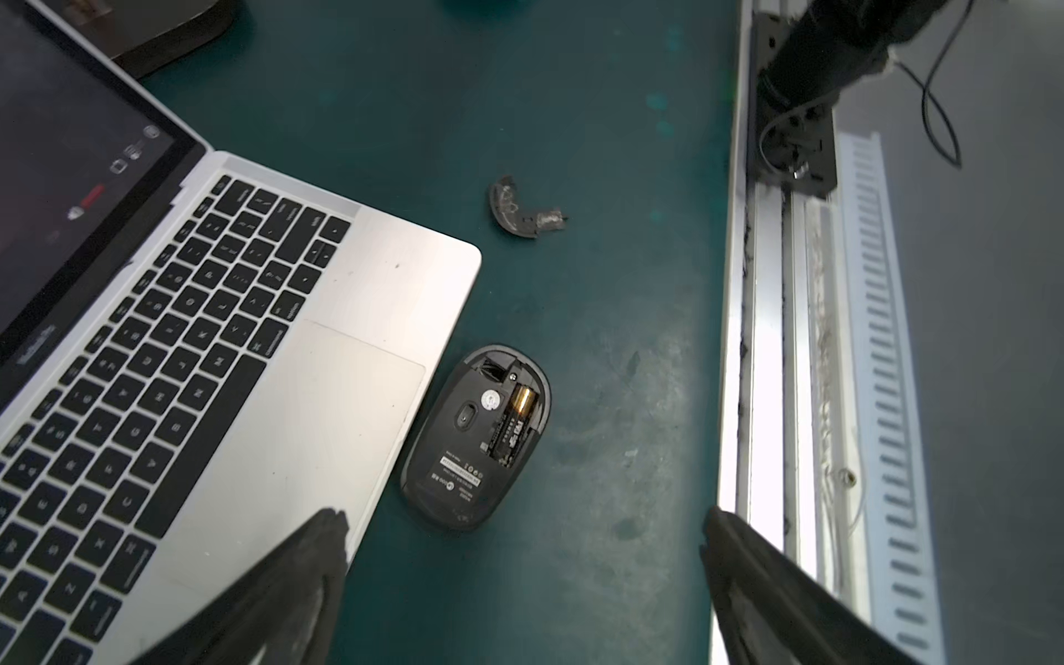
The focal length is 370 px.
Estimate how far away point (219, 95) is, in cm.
29.5
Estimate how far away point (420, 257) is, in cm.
25.3
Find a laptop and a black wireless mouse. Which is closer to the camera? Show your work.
Laptop: pixel (230, 315), depth ≈ 23.1 cm
Black wireless mouse: pixel (482, 430), depth ≈ 19.8 cm
Depths: 19.8 < 23.1
Closer to the camera: black wireless mouse
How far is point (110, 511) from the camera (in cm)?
18.9
